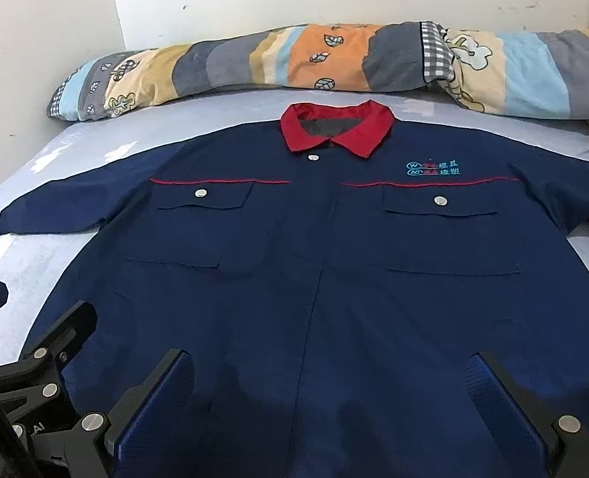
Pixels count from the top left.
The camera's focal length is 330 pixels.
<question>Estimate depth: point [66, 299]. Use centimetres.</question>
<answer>About 30.3 cm</answer>
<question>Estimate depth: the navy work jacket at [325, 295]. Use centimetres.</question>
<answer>About 26.6 cm</answer>
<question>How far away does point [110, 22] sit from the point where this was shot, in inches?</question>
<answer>About 41.5 in</answer>
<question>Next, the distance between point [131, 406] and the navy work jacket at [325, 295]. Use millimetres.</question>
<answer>About 204 mm</answer>
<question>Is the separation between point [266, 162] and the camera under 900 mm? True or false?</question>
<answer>True</answer>
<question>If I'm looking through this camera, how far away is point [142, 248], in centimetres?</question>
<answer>About 35.0 cm</answer>
